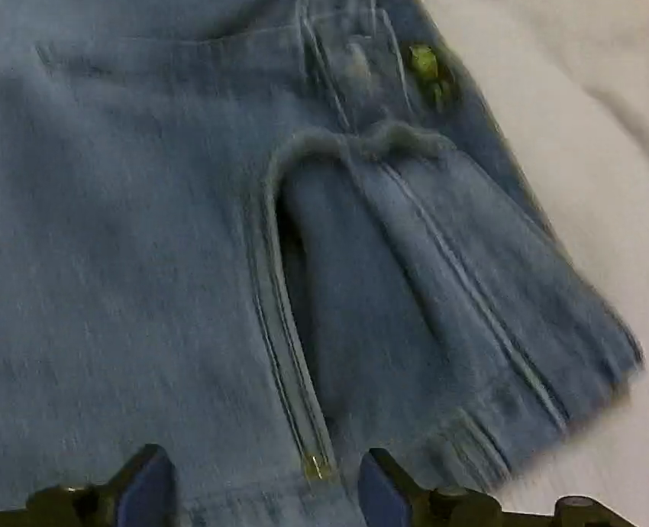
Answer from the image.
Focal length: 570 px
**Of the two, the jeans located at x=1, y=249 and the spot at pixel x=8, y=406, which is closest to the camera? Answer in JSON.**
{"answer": "spot at pixel x=8, y=406"}

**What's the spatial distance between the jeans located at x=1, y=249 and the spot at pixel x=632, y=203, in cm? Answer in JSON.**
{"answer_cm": 26}

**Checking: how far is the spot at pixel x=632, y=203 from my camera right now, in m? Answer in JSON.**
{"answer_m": 0.23}

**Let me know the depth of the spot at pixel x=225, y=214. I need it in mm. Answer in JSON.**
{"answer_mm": 193}

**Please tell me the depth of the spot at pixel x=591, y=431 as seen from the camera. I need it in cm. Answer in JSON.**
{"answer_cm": 18}

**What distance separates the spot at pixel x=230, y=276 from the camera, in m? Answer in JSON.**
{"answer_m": 0.18}

